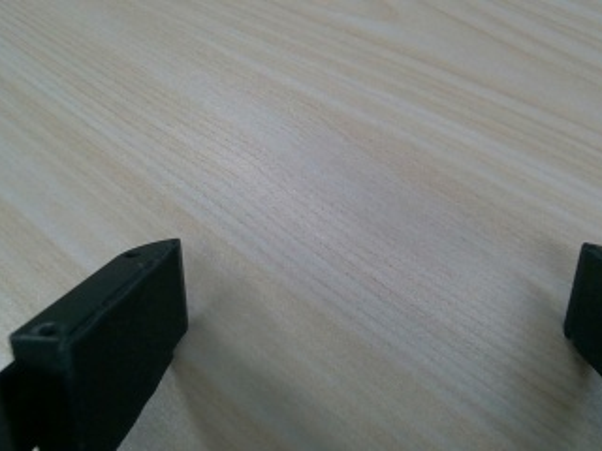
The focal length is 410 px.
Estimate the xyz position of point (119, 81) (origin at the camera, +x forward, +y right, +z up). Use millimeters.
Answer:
(142, -61, 48)

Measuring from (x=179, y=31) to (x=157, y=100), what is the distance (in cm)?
3.3

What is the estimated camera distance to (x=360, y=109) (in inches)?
5.10

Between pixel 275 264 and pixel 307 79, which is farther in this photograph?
pixel 307 79

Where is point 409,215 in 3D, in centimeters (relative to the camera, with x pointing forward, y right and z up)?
(11.2, 3.0, 0.3)

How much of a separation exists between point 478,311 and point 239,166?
7.7cm

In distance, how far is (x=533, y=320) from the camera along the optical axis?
0.317 ft

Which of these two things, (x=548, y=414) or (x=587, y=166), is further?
(x=587, y=166)

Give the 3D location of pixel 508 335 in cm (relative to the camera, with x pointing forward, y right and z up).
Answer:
(9.6, 5.1, -2.7)

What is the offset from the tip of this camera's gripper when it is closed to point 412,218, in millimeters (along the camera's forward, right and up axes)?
(0, 13, 8)

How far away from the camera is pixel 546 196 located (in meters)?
0.11

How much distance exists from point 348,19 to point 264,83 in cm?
4.3

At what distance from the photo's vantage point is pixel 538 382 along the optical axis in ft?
0.30

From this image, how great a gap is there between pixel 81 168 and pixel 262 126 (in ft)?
0.18

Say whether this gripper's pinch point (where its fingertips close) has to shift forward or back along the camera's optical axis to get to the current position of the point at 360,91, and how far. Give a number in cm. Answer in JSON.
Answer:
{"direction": "forward", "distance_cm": 2.2}

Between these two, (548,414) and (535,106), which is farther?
(535,106)

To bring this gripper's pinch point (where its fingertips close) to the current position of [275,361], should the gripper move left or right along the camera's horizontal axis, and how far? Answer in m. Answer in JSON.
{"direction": "left", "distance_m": 0.024}

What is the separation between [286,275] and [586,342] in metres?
0.07

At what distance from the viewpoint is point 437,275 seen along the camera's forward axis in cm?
10.3

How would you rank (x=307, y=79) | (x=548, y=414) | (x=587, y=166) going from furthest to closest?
1. (x=307, y=79)
2. (x=587, y=166)
3. (x=548, y=414)

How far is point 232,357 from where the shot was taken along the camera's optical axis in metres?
0.10

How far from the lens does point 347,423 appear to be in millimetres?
90

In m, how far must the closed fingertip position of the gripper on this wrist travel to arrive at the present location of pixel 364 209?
0.01

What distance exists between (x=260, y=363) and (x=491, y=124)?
98 millimetres

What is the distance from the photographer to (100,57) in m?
0.15

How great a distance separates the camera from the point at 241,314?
0.339 feet

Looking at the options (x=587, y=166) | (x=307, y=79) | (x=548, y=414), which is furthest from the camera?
(x=307, y=79)
